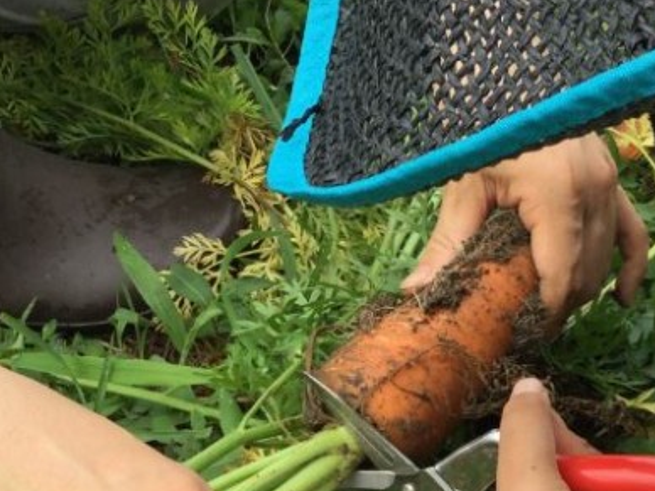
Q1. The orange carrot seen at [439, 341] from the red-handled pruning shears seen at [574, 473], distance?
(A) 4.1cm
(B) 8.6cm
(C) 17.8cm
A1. (B) 8.6cm

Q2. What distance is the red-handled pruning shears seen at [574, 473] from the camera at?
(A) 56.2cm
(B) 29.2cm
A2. (A) 56.2cm

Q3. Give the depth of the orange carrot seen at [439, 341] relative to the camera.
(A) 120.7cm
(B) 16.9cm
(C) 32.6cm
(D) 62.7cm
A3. (D) 62.7cm

